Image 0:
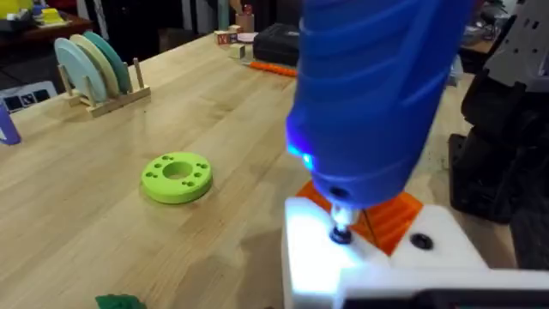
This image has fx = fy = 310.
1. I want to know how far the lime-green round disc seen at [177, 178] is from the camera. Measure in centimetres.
41.9 cm
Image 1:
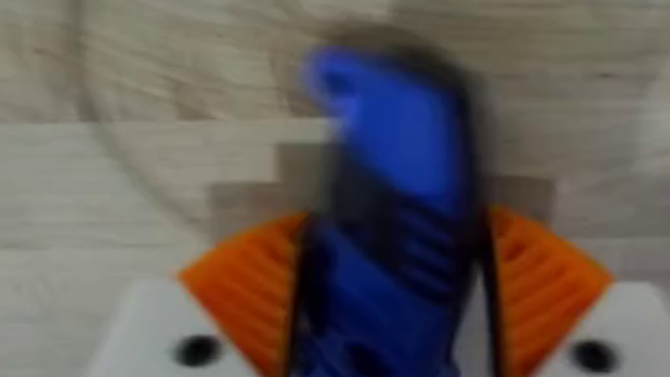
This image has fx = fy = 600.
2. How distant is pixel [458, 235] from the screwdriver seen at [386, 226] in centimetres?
2.1 cm
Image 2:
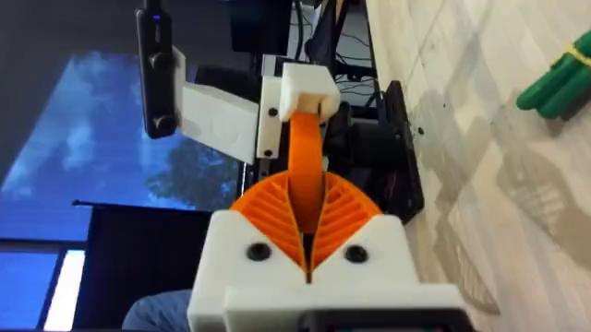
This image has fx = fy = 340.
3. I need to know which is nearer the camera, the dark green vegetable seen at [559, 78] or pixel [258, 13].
The dark green vegetable seen at [559, 78]
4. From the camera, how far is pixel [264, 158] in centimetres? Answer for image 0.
47.8 cm
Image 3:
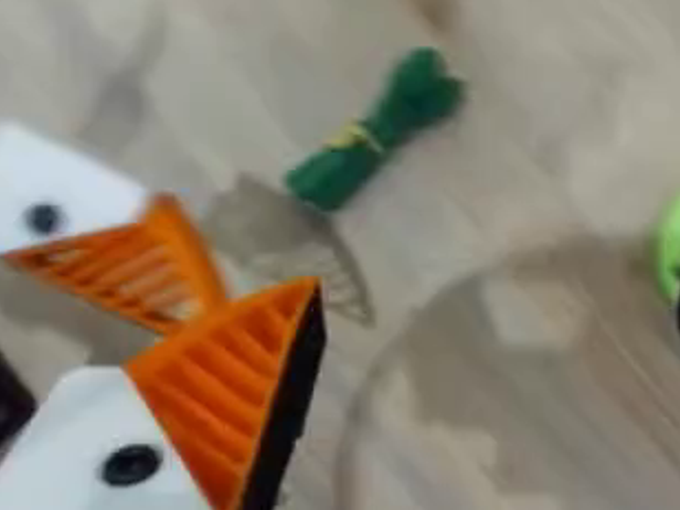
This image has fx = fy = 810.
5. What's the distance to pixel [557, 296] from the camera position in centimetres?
39.9 cm
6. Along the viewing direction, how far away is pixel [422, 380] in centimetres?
41.9 cm
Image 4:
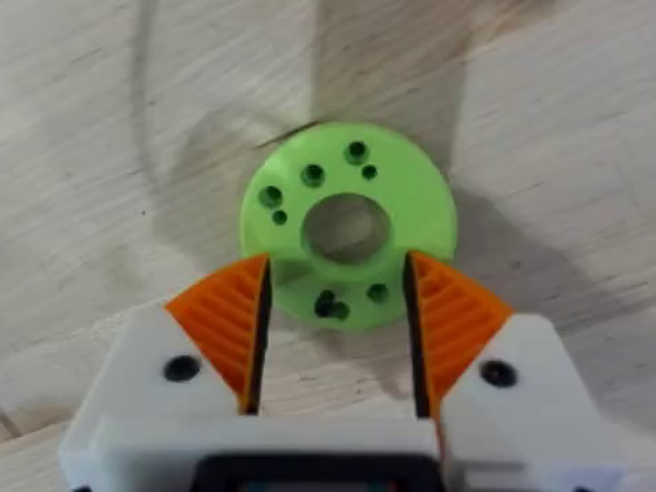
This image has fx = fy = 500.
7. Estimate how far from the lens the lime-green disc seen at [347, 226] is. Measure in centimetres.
21.9 cm
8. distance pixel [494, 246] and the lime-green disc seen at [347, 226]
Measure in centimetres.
6.5 cm
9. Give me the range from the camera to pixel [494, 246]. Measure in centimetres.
22.0 cm
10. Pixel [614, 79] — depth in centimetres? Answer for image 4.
19.1 cm
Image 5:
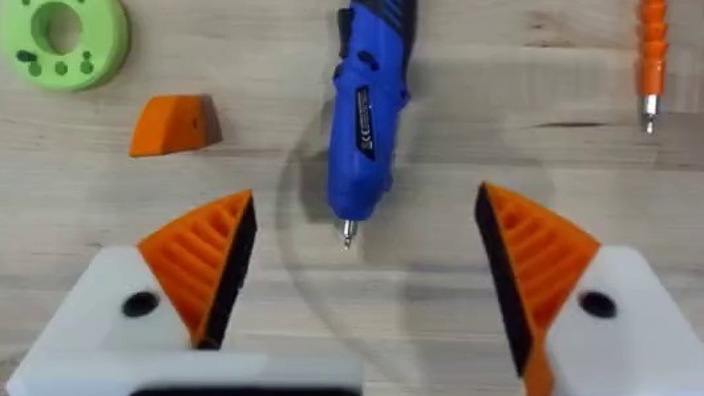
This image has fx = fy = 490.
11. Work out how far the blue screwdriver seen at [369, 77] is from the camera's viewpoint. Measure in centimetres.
33.1 cm
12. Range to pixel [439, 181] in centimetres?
38.2 cm
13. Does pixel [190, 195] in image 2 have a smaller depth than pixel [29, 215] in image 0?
No
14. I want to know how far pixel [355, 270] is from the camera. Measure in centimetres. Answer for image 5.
39.5 cm
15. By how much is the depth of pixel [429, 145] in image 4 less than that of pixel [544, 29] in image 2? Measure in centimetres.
3.7 cm
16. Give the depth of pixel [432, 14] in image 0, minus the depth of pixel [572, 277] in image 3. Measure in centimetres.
-31.0 cm
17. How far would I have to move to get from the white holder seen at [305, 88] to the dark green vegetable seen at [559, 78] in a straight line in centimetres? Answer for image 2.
15.2 cm
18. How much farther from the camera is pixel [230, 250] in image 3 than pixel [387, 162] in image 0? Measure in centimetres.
33.1 cm
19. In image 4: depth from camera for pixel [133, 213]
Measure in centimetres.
22.5 cm
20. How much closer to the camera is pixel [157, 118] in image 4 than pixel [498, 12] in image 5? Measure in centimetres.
15.4 cm
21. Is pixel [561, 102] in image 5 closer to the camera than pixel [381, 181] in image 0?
No
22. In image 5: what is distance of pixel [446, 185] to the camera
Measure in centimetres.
38.3 cm
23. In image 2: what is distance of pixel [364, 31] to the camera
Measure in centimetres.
222.8 cm
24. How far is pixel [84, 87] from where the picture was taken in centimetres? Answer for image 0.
53.8 cm
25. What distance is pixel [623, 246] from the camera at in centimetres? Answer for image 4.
21.6 cm
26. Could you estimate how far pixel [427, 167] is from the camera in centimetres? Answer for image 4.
18.8 cm
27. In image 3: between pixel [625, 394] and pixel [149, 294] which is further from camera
Pixel [625, 394]
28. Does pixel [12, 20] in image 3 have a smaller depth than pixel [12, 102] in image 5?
No
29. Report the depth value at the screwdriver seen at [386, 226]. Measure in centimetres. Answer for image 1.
17.0 cm
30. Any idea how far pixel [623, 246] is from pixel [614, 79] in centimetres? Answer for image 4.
7.1 cm
